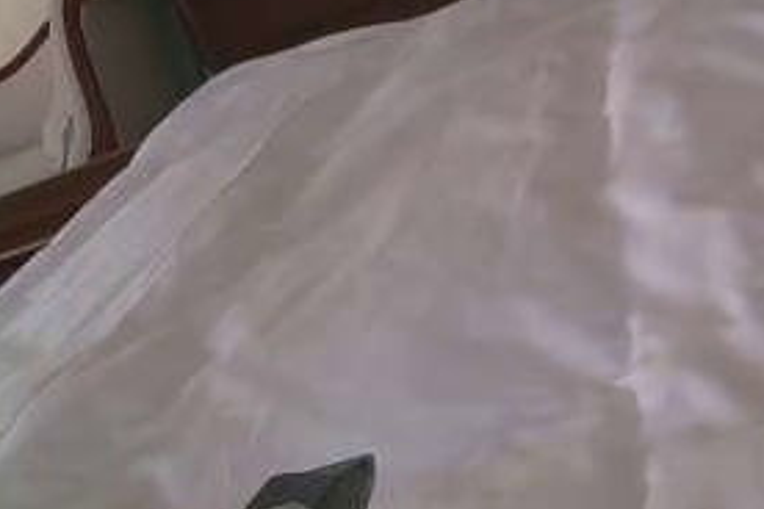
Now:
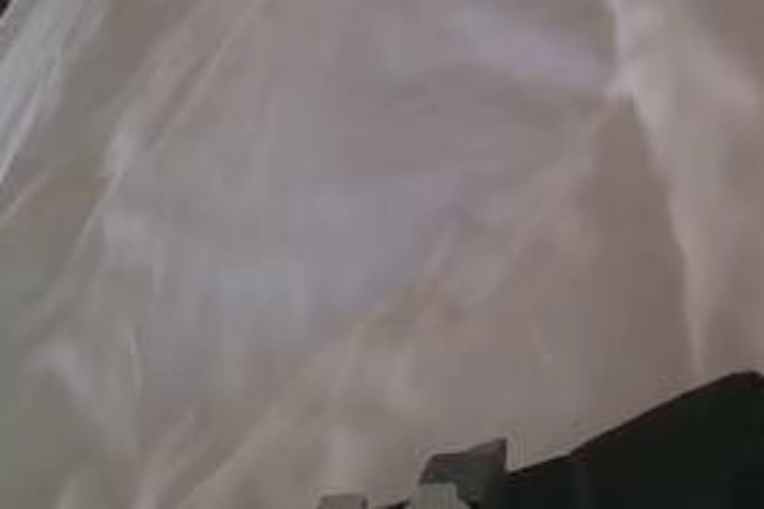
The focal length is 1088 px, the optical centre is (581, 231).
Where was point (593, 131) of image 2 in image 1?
[604, 404]
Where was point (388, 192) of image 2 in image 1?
[451, 410]
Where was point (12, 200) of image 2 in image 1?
[123, 347]
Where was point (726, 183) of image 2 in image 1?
[685, 450]
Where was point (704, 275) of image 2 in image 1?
[661, 498]
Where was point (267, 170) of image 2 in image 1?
[359, 375]
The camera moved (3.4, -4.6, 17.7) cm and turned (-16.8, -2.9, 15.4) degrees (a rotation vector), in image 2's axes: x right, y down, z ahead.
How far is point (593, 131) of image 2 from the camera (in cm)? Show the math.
Same point in image 1: (604, 404)
Lens distortion: small
Corrected for the turn = (604, 404) rotated by (16.8, 2.9, -15.4) degrees = (661, 67)
Parallax in x = 661 − 593 = 68 px
Pixels from centre = 661 − 581 = 80 px
Depth = (focal length × move right − pixels from centre × move ahead) / parallax = (1088 × 3.4 − 80 × 17.7) / 68 = (3699.2 − 1416) / 68 = 2283.2 / 68 = 33.6 cm
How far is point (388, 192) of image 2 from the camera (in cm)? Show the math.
Same point in image 1: (451, 410)
Lens distortion: small
Corrected for the turn = (451, 410) rotated by (16.8, 2.9, -15.4) degrees = (516, 113)
Parallax in x = 516 − 388 = 128 px
Pixels from centre = 516 − 581 = -65 px
Depth = (focal length × move right − pixels from centre × move ahead) / parallax = (1088 × 3.4 − (-65) × 17.7) / 128 = (3699.2 − (-1150.5)) / 128 = 4849.7 / 128 = 37.9 cm
